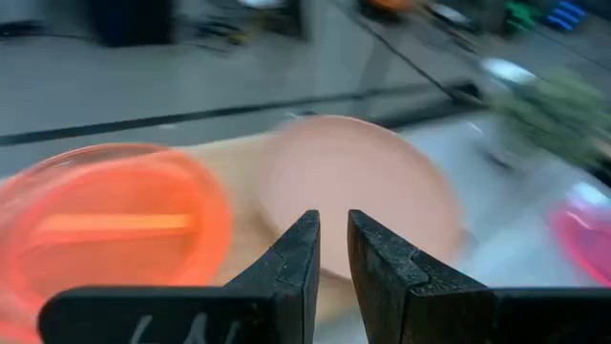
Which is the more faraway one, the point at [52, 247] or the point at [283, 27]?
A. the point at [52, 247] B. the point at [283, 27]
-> B. the point at [283, 27]
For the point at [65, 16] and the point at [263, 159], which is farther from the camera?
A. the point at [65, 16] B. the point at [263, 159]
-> A. the point at [65, 16]
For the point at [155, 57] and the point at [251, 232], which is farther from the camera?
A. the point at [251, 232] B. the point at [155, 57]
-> B. the point at [155, 57]
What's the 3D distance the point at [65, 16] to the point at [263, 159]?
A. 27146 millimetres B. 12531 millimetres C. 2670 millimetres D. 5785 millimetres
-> C. 2670 millimetres
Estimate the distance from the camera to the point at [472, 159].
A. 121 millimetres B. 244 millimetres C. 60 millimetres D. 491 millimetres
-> D. 491 millimetres
